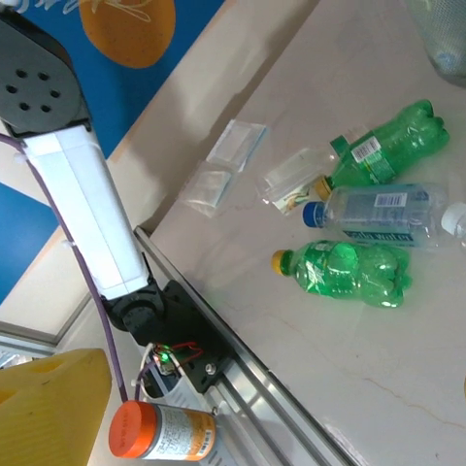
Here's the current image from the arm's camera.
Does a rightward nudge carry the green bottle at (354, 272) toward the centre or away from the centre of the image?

Away from the centre.

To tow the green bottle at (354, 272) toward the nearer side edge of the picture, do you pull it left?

No.

